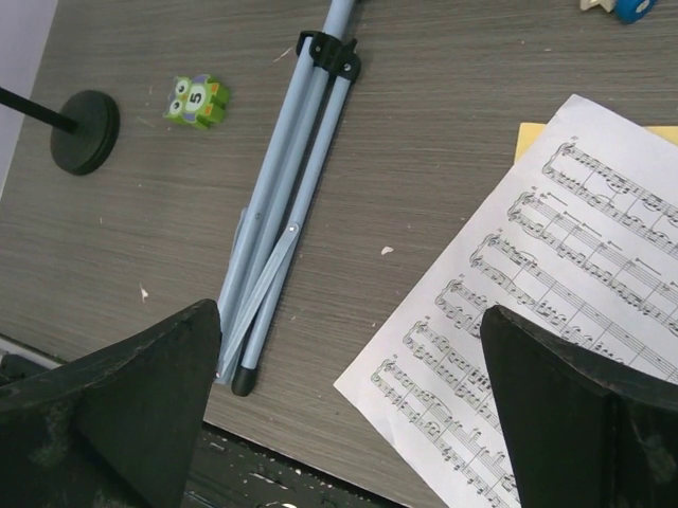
[request] Give the depth of the surface at column 392, row 293 relative to the camera.
[reply] 14.8 inches
[request] Looking at this photo, would you say the surface at column 20, row 137 is nearer to the camera than the surface at column 517, row 277?
[reply] no
[request] Distance of the surface at column 73, row 325 from the lens?
[reply] 21.4 inches
[request] What's the camera's distance to the surface at column 338, row 486?
[reply] 14.5 inches
[request] From where this photo was taken, how far away is the surface at column 411, row 433?
[reply] 13.6 inches
[request] Tell me the distance between the surface at column 20, row 137 and the surface at column 411, row 433.
[reply] 26.1 inches
